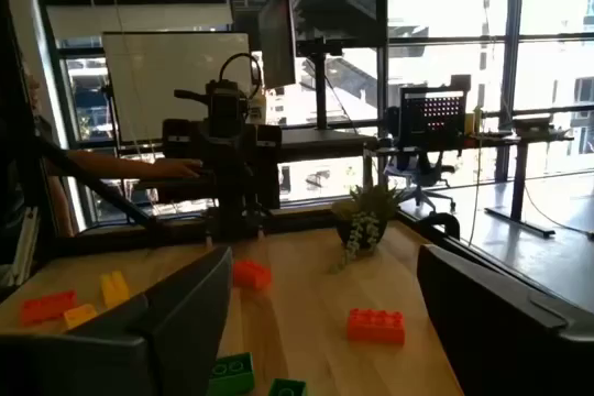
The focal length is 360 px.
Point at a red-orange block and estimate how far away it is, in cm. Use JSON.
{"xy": [374, 326], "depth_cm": 40.1}
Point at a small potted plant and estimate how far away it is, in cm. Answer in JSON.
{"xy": [365, 212], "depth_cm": 63.5}
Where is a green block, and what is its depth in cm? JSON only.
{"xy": [233, 370], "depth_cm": 34.3}
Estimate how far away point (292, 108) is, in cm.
332.1
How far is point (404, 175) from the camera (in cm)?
331.6
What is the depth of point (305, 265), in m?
0.604
